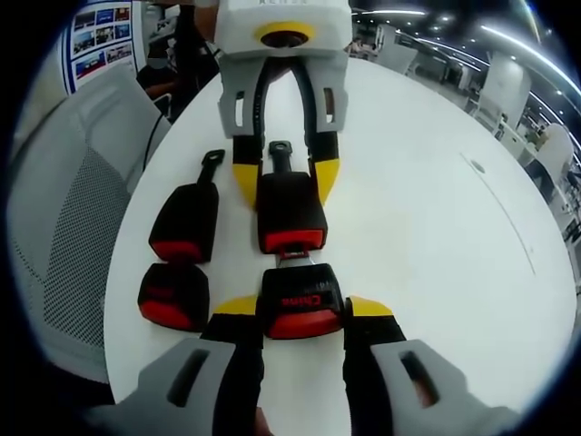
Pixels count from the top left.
From where this photo was taken, how far away is the point at x=176, y=251? In centimetres, please.
12.2 centimeters

Range to the point at x=287, y=230? In centimetres, please.
13.5 centimeters

Depth reading at the point at x=382, y=160? In centimetres, please.
24.1 centimeters

If you stretched a string from the point at x=237, y=230 straight to the point at x=176, y=251, how long would it be? In centimetres, please.
6.0 centimeters

Can you tell how far the point at x=359, y=183 is from the camera? In centimetres, please.
21.3 centimeters

What's the range from the camera to the point at x=276, y=151? In centimetres, please.
21.1 centimeters

